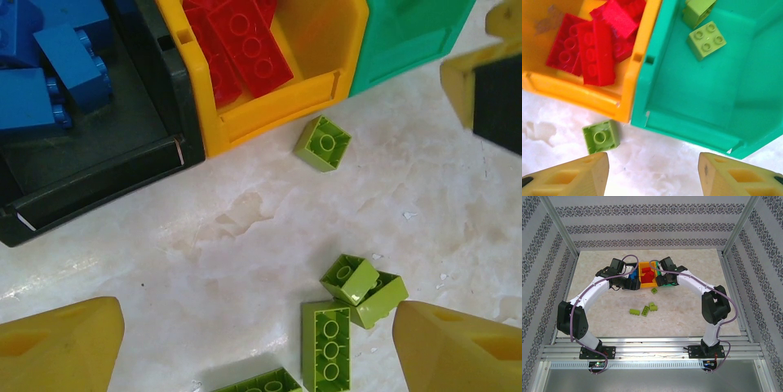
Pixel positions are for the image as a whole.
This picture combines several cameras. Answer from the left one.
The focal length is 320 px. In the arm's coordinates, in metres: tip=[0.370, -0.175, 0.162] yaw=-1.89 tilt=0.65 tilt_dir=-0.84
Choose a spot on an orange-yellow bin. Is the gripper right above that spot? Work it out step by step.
Orange-yellow bin: pixel (270, 101)
Spot straight below the gripper: (186, 264)
Error right in the image ≈ 0.046 m
Error up in the image ≈ 0.109 m
Image right, in the arm's axes = (cos(yaw), sin(yaw)) = (cos(-1.89), sin(-1.89)) = (-0.314, -0.949)
Image up, in the arm's axes = (-sin(yaw), cos(yaw)) = (0.949, -0.314)
Move = error right · image right + error up · image up = 0.046 · (-0.314, -0.949) + 0.109 · (0.949, -0.314) = (0.089, -0.078) m
New position = tip + move = (0.370, -0.175) + (0.089, -0.078) = (0.459, -0.253) m
Length of the move = √(0.089² + (-0.078)²) = 0.118 m
Lined up (within 0.02 m)? 0.118 ≥ 0.02, so no
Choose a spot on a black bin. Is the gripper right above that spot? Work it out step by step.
Black bin: pixel (106, 163)
Spot straight below the gripper: (186, 264)
Error right in the image ≈ -0.051 m
Error up in the image ≈ 0.061 m
Image right, in the arm's axes = (cos(yaw), sin(yaw)) = (cos(-1.89), sin(-1.89)) = (-0.314, -0.949)
Image up, in the arm's axes = (-sin(yaw), cos(yaw)) = (0.949, -0.314)
Move = error right · image right + error up · image up = -0.051 · (-0.314, -0.949) + 0.061 · (0.949, -0.314) = (0.074, 0.029) m
New position = tip + move = (0.370, -0.175) + (0.074, 0.029) = (0.444, -0.146) m
Length of the move = √(0.074² + 0.029²) = 0.079 m
Lined up (within 0.02 m)? 0.079 ≥ 0.02, so no
